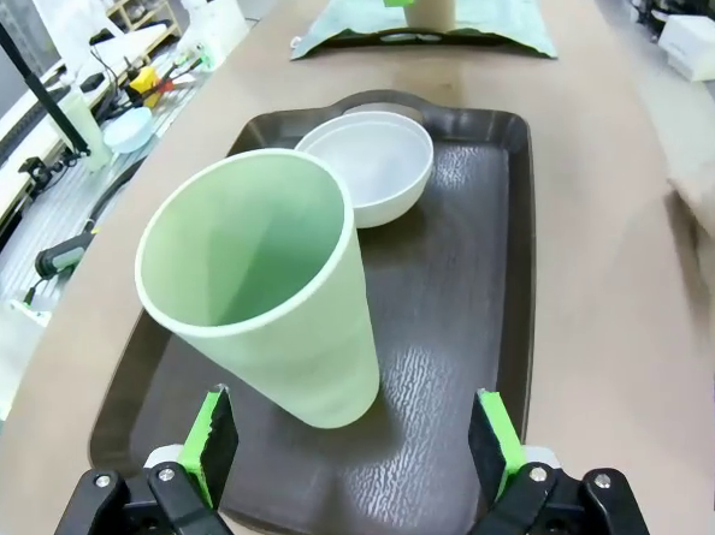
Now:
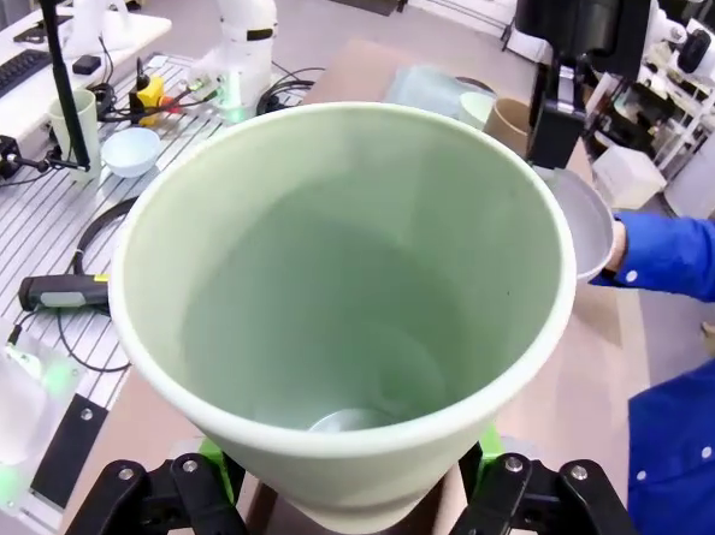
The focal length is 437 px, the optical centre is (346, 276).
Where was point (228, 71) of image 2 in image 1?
[203, 37]
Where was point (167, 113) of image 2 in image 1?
[167, 93]
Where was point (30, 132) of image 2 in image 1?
[51, 149]
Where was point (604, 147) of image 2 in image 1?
[663, 22]
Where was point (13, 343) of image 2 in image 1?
[28, 303]
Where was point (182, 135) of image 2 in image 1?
[179, 104]
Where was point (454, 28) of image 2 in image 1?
out of view
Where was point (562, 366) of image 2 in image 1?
[560, 160]
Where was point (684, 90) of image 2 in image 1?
out of view
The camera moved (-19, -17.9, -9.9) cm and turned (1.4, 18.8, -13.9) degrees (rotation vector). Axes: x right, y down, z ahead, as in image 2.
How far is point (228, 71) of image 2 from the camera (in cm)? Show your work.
Match in image 1: (203, 37)
Lens distortion: too large to triangulate
Estimated depth ≈ 82.2 cm
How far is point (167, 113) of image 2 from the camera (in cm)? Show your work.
Match in image 1: (167, 93)
Lens distortion: too large to triangulate
Estimated depth ≈ 85.5 cm
